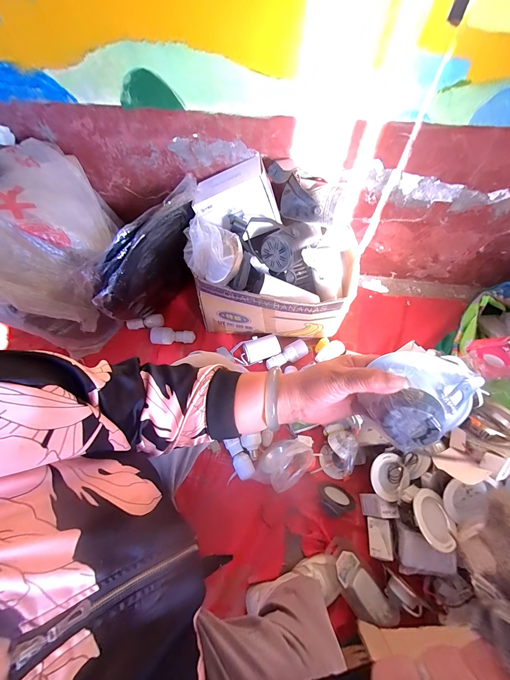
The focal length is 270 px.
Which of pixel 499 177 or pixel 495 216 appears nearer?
pixel 499 177

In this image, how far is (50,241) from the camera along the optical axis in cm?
70.8

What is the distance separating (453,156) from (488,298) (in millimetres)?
429

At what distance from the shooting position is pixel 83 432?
21.1 centimetres

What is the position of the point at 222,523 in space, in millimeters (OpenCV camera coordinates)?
(-87, 493, 713)

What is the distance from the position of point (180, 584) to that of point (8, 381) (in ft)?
0.69

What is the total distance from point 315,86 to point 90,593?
83.4 cm

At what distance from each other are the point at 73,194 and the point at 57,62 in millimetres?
273

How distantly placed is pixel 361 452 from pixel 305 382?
0.61 meters

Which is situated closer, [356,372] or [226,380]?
[356,372]

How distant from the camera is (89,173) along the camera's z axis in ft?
2.74

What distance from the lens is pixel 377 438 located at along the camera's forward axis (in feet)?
2.25

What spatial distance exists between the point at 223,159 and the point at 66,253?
50.7 centimetres

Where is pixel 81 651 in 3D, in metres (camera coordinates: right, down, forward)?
(-0.104, 0.187, 0.159)

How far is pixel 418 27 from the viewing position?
470mm

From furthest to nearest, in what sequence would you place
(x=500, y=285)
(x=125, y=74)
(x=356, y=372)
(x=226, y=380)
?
(x=500, y=285) > (x=125, y=74) > (x=226, y=380) > (x=356, y=372)

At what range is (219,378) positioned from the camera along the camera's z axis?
1.060 ft

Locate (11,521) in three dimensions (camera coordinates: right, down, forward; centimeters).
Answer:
(-15.0, 11.2, 16.4)

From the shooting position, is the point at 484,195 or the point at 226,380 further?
the point at 484,195

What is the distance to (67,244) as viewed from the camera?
2.376ft

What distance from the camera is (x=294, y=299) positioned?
26.92 inches

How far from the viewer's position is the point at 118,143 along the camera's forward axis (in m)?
0.74

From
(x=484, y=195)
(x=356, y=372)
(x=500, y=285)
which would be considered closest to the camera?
(x=356, y=372)
